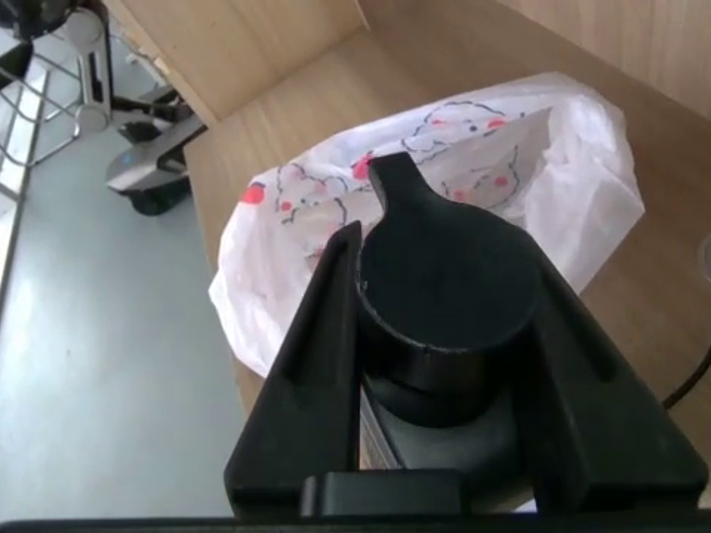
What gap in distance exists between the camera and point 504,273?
0.280 ft

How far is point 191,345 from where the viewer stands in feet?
5.118

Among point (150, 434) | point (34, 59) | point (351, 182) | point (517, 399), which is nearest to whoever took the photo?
point (517, 399)

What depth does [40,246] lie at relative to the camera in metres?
2.286

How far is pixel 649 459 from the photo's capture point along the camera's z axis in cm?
6.4

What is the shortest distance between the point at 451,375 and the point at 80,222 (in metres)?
2.530

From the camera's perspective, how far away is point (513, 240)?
90mm

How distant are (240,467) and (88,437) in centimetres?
172.8

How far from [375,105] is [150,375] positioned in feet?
4.241

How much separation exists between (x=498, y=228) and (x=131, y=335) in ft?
5.932

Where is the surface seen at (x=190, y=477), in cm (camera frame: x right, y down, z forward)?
(-43.3, 55.6, 130.1)

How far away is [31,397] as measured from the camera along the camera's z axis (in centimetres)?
172.5

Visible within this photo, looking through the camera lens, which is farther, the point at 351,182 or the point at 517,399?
the point at 351,182

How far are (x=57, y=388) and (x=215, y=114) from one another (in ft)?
4.583

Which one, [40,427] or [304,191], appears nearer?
[304,191]

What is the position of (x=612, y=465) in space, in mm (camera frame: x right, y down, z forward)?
(35, 27, 63)

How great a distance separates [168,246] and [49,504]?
0.905 m

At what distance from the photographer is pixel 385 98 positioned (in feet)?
1.946

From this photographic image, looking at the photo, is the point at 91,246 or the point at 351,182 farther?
the point at 91,246

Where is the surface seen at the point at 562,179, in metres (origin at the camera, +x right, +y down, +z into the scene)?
(0.154, -0.065, 0.351)

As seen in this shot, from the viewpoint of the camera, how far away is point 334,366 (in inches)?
3.23

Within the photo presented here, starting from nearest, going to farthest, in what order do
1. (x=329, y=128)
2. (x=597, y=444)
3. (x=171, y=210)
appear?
1. (x=597, y=444)
2. (x=329, y=128)
3. (x=171, y=210)

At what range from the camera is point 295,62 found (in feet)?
2.368
